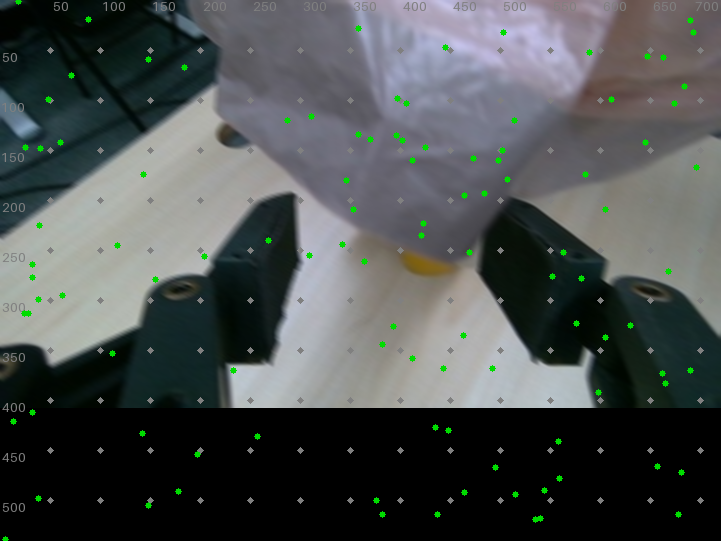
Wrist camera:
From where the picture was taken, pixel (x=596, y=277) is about 7.2 cm away.
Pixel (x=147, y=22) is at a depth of 160.5 cm.
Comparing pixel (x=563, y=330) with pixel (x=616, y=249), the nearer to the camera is pixel (x=563, y=330).
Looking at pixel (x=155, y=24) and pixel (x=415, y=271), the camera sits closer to pixel (x=415, y=271).
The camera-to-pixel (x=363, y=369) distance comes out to 25.0 cm.
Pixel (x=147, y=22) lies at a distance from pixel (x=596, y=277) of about 198.9 cm.
